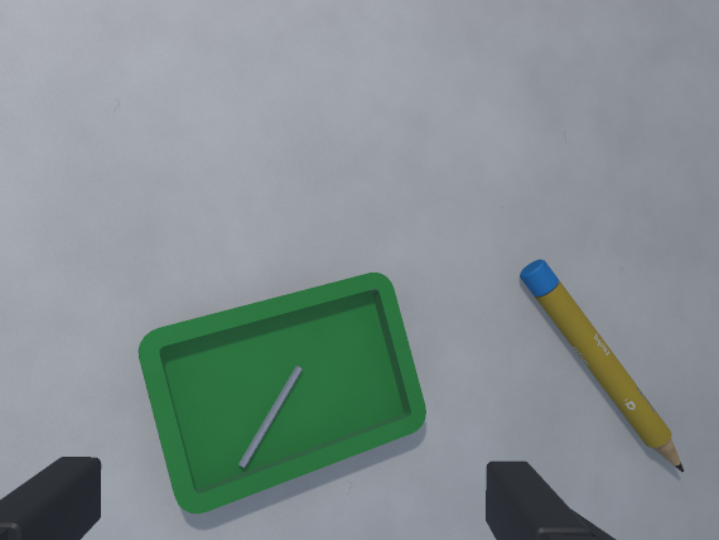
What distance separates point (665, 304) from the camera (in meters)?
0.329

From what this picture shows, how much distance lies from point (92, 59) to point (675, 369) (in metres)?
0.324

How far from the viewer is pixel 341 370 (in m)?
0.252

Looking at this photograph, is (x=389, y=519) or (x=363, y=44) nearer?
(x=389, y=519)

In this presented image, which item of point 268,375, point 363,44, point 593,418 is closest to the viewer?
point 268,375

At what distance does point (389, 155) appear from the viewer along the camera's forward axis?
0.277 m

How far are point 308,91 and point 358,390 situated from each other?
0.441 ft

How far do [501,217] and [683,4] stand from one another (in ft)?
0.640

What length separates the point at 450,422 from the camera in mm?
272

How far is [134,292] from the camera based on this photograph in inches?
8.98

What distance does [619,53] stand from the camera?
33.9cm

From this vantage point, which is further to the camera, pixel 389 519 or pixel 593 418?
pixel 593 418

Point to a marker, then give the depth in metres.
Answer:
[599, 358], 0.291 metres

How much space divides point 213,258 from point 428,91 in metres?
0.133

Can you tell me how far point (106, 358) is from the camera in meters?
0.222

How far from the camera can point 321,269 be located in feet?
0.845

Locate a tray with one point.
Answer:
[250,367]

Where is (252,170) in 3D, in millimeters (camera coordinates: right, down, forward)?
(-46, -42, 252)

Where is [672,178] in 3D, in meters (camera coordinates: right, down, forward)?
(0.179, -0.052, 0.342)
